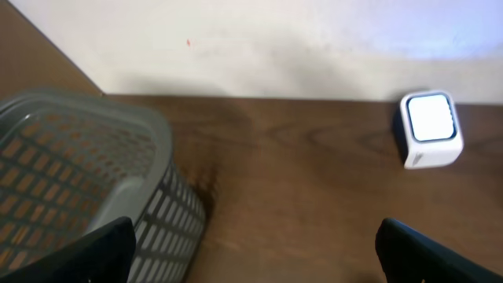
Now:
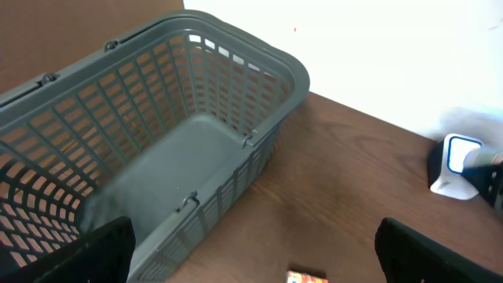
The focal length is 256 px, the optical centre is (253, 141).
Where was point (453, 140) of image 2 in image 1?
[411, 102]
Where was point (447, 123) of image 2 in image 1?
[400, 80]
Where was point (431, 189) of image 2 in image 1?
[407, 167]
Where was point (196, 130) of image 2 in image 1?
[126, 199]
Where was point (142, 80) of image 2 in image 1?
[11, 192]
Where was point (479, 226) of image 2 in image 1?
[474, 191]
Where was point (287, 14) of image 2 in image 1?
[170, 31]
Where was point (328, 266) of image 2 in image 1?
out of view
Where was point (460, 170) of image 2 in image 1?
[428, 136]
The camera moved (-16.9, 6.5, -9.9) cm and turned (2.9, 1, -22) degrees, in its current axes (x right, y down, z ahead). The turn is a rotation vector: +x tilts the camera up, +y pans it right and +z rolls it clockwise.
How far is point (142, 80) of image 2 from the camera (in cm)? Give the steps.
Match in image 1: (11, 192)
Lens distortion: small
With the camera's turn undone = (11, 192) rotated by (-2.9, -1, 22) degrees = (-2, 109)
Disparity in x = -2 - 142 = -144 px
Pixels from centre = -2 - 253 = -255 px
Depth = (focal length · move right - pixels from centre · move ahead) / disparity = (256 · (-16.9) - (-255) · (-9.9)) / (-144) = (-4326.4 - 2524.5) / (-144) = -6850.9 / (-144) = 47.6 cm
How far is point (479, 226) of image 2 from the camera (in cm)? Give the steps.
Match in image 1: (474, 191)
Lens distortion: small
With the camera's turn undone = (474, 191) rotated by (-2.9, -1, 22) degrees = (433, 283)
Disparity in y = 283 - 226 = 57 px
Pixels from centre = 283 - 141 = 142 px
Depth = (focal length · move down - pixels from centre · move ahead) / disparity = (256 · 6.5 - 142 · (-9.9)) / 57 = (1664 - (-1405.8)) / 57 = 3069.8 / 57 = 53.9 cm
